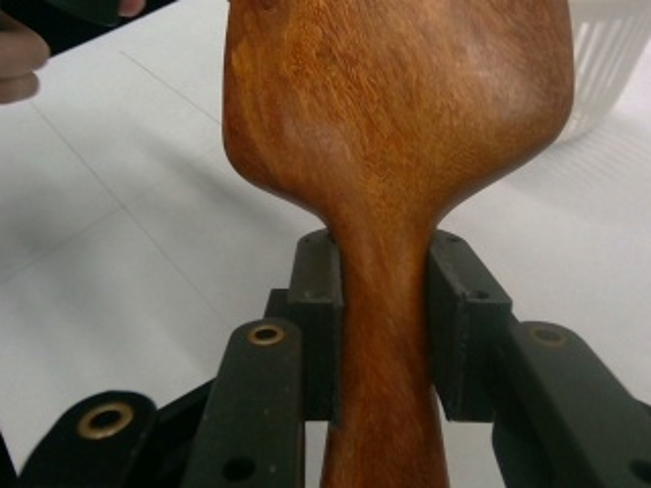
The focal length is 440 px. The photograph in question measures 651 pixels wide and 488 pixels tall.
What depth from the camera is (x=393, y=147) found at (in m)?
0.083

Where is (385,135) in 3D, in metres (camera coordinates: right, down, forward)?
(0.011, -0.021, 0.083)

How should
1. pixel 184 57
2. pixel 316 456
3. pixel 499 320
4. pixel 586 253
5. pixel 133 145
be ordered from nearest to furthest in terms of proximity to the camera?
pixel 499 320
pixel 316 456
pixel 586 253
pixel 133 145
pixel 184 57

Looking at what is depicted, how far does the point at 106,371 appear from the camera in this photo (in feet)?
0.728

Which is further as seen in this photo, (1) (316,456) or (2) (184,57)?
(2) (184,57)

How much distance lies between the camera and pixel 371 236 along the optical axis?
0.083 meters

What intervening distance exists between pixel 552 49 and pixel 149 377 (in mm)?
212

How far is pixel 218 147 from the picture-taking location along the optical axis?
1.054 feet

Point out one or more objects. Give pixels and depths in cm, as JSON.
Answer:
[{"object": "brush", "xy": [395, 100], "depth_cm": 8.2}]

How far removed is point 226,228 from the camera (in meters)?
0.271

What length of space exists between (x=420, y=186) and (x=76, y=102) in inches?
15.45

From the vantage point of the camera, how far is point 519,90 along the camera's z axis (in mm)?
82

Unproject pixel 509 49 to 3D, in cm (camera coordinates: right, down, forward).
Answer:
(3.5, -3.6, 8.2)

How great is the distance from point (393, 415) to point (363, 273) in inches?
1.04

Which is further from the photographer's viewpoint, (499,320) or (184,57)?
(184,57)

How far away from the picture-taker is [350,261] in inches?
3.28

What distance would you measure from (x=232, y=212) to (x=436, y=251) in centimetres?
20.9

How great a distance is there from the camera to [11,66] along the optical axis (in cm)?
20.3
